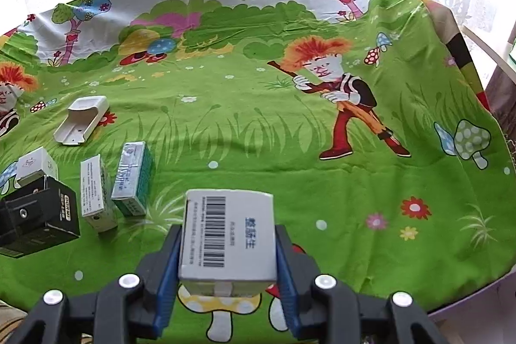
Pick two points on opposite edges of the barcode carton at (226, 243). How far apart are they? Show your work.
True size ≈ 3.7 cm
Opposite edges: (182, 243), (274, 243)
Size in pixels = 274 − 182 = 92 px
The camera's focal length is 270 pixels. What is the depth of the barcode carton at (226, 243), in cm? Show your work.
Depth = focal length × true size ÷ size in pixels = 270 × 3.7 ÷ 92 = 10.9 cm
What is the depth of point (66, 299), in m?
0.062
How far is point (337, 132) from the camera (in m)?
0.289
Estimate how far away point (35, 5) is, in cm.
48.3
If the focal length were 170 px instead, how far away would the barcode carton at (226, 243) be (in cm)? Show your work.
Depth = focal length × true size ÷ size in pixels = 170 × 3.7 ÷ 92 = 6.8 cm
